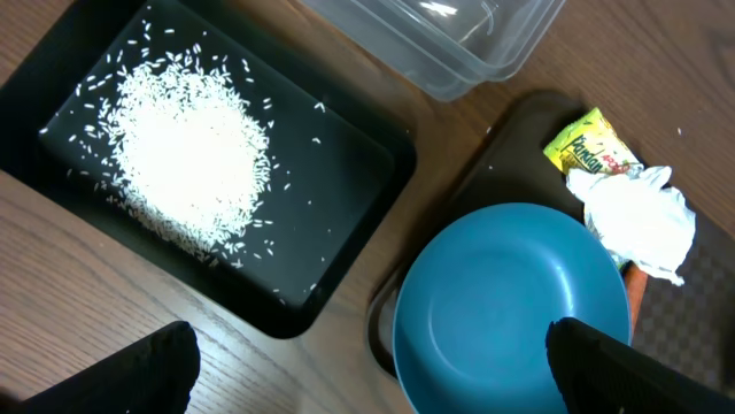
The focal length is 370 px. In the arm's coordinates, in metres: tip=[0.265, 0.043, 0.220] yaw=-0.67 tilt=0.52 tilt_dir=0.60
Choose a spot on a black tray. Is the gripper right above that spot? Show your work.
Black tray: pixel (346, 174)
Going straight down, the gripper lands at: (324, 258)
Offset right in the image ≈ 0.018 m
Offset up in the image ≈ 0.073 m
Image right, in the arm's axes = (cos(yaw), sin(yaw)) = (cos(-0.67), sin(-0.67)) = (0.784, -0.621)
Image up, in the arm's axes = (-sin(yaw), cos(yaw)) = (0.621, 0.784)
Move = offset right × image right + offset up × image up = 0.018 × (0.784, -0.621) + 0.073 × (0.621, 0.784) = (0.059, 0.046) m
Goal = tip + move = (0.265, 0.043) + (0.059, 0.046) = (0.324, 0.089) m
Distance to move = √(0.059² + 0.046²) = 0.075 m
Lined up (within 0.02 m)? 0.075 ≥ 0.02, so no
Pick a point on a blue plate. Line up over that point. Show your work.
Blue plate: pixel (513, 270)
Going straight down, the gripper lands at: (324, 258)
Offset right in the image ≈ 0.172 m
Offset up in the image ≈ -0.013 m
Image right, in the arm's axes = (cos(yaw), sin(yaw)) = (cos(-0.67), sin(-0.67)) = (0.784, -0.621)
Image up, in the arm's axes = (-sin(yaw), cos(yaw)) = (0.621, 0.784)
Move = offset right × image right + offset up × image up = 0.172 × (0.784, -0.621) + (-0.013) × (0.621, 0.784) = (0.127, -0.117) m
Goal = tip + move = (0.265, 0.043) + (0.127, -0.117) = (0.392, -0.074) m
Distance to move = √(0.127² + (-0.117)²) = 0.173 m
Lined up already (within 0.02 m)? 0.173 ≥ 0.02, so no
